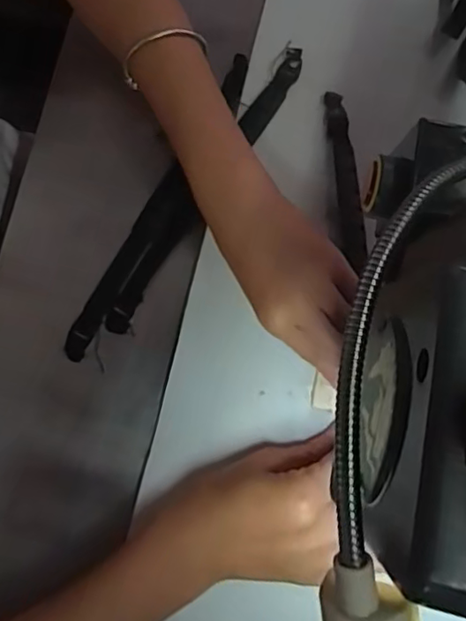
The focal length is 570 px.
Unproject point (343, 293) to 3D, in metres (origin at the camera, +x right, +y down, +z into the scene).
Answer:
(0.061, -0.011, 0.320)

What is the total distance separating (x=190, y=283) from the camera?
37.5 centimetres

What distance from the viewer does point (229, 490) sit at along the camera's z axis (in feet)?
1.079

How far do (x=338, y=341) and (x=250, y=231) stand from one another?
7.9cm

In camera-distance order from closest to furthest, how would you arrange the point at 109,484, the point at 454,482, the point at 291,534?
1. the point at 454,482
2. the point at 291,534
3. the point at 109,484

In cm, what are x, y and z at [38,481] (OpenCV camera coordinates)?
(-11.8, 10.0, 36.4)

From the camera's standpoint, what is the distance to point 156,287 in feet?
1.232

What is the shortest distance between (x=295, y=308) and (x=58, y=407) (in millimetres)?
165

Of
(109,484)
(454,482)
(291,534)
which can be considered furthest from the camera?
(109,484)

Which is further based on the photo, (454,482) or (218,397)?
(218,397)

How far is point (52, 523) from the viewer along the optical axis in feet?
1.186

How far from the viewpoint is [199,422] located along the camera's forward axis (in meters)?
0.369

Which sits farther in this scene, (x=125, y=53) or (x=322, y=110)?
(x=322, y=110)

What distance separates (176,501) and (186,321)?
105 millimetres

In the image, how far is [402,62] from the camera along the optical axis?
0.389 m

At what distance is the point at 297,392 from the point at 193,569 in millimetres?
113

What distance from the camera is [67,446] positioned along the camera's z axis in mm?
367

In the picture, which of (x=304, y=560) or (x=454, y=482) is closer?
(x=454, y=482)

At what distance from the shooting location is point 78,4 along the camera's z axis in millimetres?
330

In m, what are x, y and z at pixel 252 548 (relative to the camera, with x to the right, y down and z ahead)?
(0.010, 0.120, 0.321)

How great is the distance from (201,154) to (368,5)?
0.198 meters

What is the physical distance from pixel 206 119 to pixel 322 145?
0.332 feet

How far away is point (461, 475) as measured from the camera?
0.466 ft
